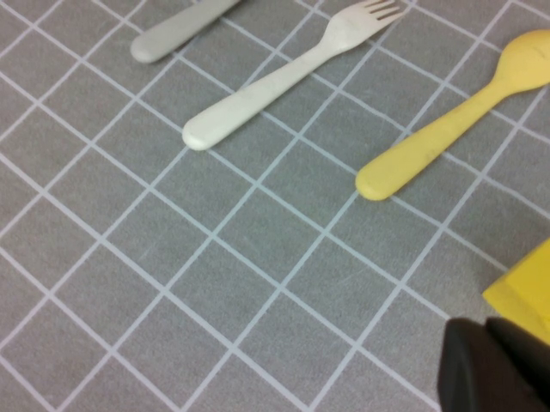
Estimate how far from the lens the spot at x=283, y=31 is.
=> 331 millimetres
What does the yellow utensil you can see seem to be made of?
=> Smooth plastic
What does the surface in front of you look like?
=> It is a grey surface with a grid of pale lines.
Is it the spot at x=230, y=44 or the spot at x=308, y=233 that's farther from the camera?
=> The spot at x=230, y=44
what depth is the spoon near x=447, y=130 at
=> 292 millimetres
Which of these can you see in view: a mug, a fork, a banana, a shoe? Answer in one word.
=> Fork
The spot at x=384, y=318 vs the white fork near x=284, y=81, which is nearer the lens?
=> The spot at x=384, y=318
